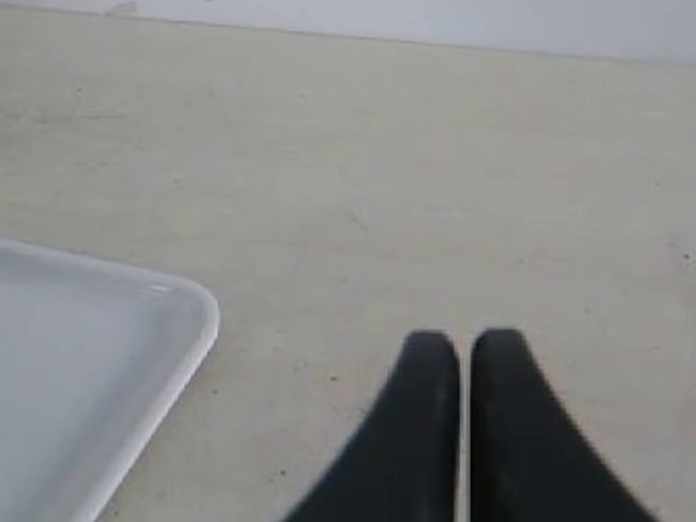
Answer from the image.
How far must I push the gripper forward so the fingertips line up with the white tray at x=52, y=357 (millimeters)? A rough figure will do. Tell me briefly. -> Approximately 231 mm.
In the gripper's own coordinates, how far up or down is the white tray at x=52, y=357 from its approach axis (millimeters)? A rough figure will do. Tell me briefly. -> It's 143 mm down in the gripper's frame.
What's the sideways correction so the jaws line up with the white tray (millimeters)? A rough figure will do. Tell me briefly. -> Should be 156 mm to the left.
